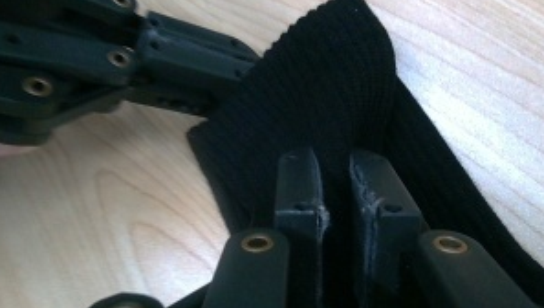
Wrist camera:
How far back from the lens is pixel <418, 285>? 2.6 in
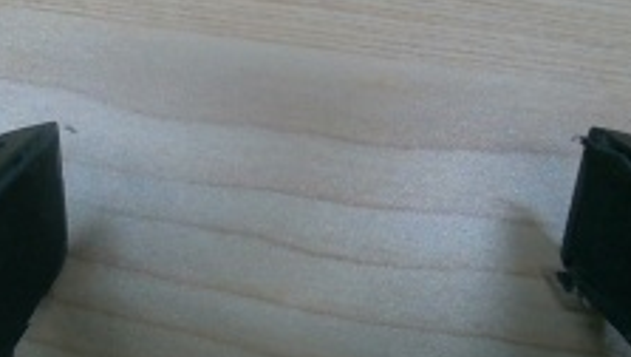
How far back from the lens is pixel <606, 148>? 3.3 in
